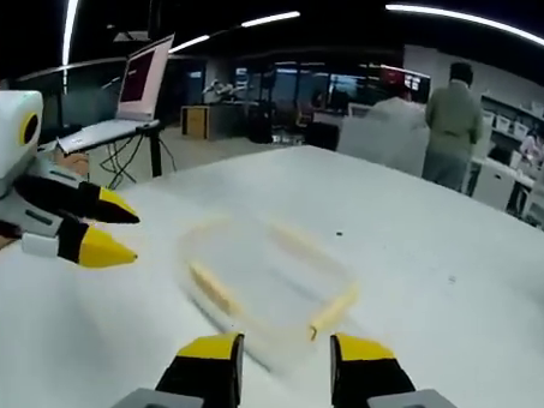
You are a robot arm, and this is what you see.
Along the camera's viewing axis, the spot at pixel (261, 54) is 4829 millimeters out.
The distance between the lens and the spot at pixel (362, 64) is 4241 millimeters.
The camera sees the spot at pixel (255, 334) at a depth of 233 millimeters.
